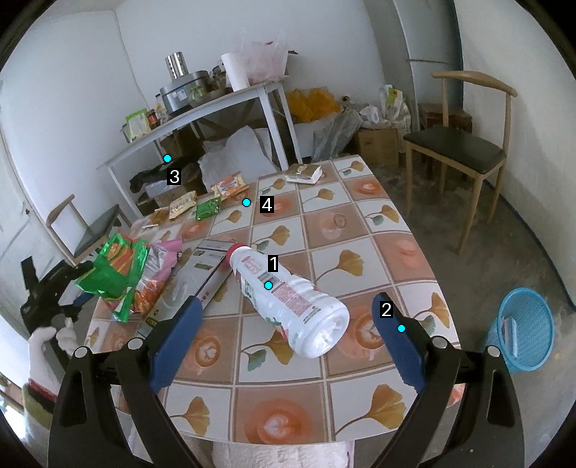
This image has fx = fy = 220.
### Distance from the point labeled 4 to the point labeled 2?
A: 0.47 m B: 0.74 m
A

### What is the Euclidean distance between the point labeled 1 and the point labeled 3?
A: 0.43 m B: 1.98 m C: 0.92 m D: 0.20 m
B

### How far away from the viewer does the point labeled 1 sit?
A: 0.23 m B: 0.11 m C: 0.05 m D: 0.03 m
A

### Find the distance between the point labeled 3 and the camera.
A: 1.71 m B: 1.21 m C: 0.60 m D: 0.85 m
A

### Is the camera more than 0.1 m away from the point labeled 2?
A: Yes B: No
B

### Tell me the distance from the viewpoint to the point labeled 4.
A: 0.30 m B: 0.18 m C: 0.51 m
C

